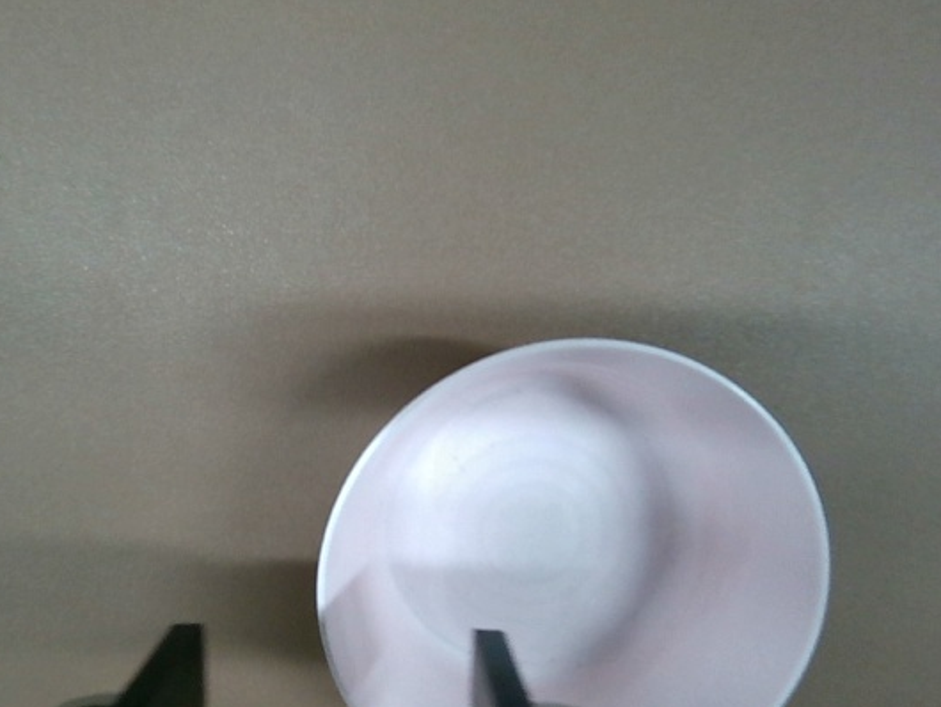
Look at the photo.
What planar nudge makes the fingers point straight at the pink bowl @ column 588, row 546? -> Just 71 millimetres right and 24 millimetres up.
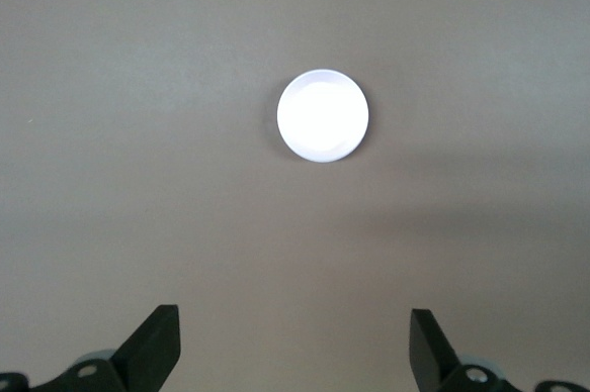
What planar nudge makes the fingers point straight at the white bowl @ column 322, row 115? -> Just 13 millimetres right and 121 millimetres up.
